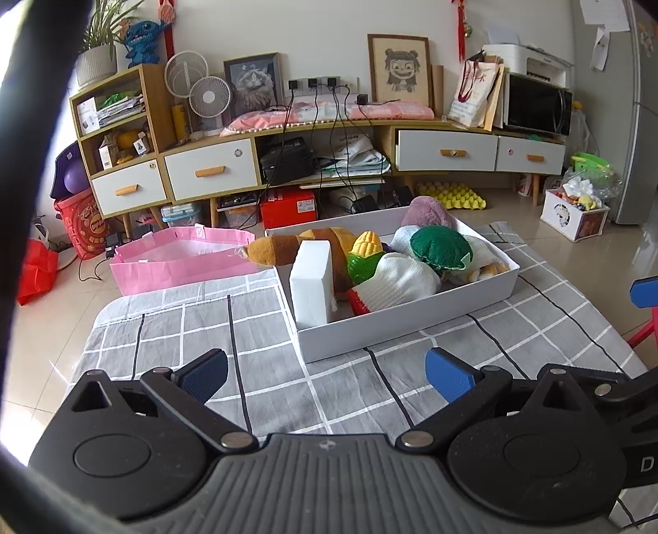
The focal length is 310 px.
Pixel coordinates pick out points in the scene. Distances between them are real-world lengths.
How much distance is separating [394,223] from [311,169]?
0.623 meters

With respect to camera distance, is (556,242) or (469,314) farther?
(556,242)

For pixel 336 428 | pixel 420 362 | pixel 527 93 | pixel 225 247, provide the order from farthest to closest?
pixel 527 93 > pixel 225 247 > pixel 420 362 > pixel 336 428

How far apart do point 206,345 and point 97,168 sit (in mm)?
1077

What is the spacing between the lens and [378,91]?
3.365 ft

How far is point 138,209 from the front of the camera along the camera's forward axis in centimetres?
98.4

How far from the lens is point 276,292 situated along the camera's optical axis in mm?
372

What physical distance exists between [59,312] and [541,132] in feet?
6.536

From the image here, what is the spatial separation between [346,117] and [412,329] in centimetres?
84.7

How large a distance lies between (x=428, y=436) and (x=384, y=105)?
110.7 centimetres

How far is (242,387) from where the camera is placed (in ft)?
0.868

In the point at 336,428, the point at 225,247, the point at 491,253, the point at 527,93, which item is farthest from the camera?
the point at 527,93

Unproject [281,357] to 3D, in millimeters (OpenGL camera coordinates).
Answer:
(-41, -71, -290)

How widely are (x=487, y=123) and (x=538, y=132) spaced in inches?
11.45

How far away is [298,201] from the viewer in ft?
3.459

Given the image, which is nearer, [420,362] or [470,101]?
[420,362]

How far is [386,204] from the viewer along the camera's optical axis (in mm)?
1017

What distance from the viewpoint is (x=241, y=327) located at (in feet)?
1.072

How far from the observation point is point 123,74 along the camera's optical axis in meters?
0.677

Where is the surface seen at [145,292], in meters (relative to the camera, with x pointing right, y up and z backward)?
(-0.279, -0.013, -0.425)

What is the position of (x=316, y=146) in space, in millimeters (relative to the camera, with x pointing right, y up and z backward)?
(-27, 489, -1022)

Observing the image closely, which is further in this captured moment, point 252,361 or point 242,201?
point 242,201

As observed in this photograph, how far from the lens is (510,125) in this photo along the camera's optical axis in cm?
89.1
